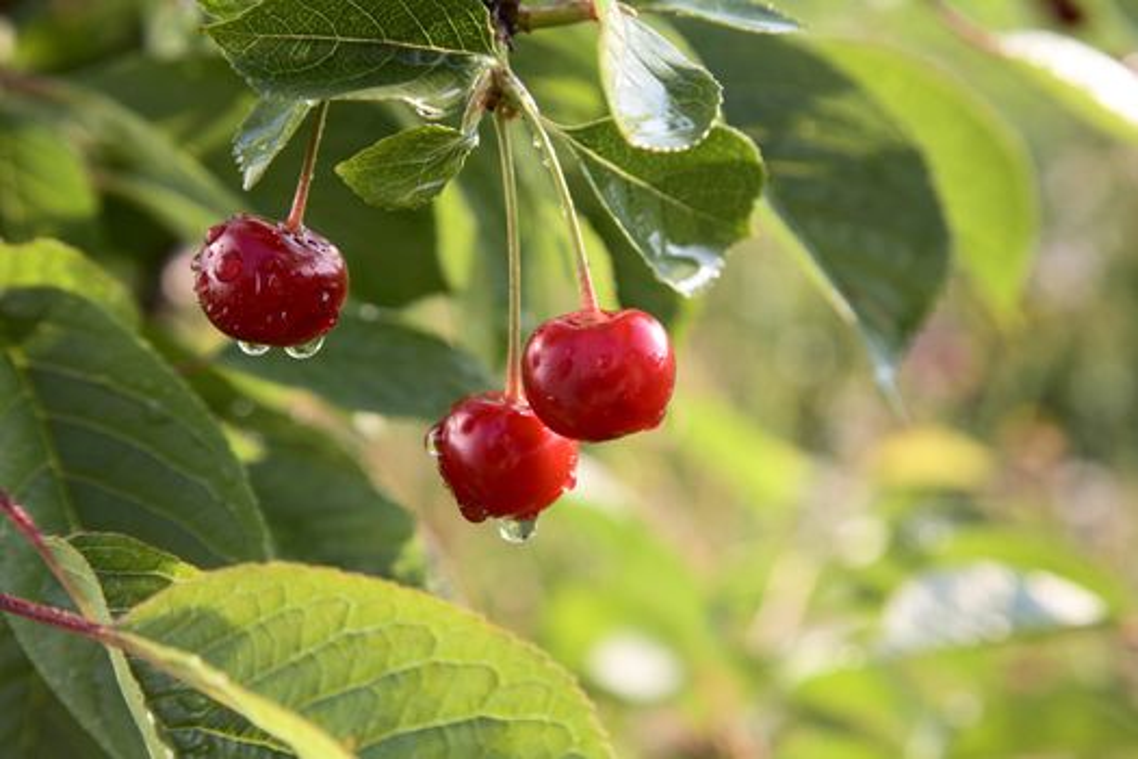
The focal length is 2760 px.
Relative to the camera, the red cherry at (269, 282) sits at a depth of 34.3 cm.
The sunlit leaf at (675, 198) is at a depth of 35.0 cm.
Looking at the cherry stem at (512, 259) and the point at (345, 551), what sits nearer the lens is the cherry stem at (512, 259).
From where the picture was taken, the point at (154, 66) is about 51.4 cm away.
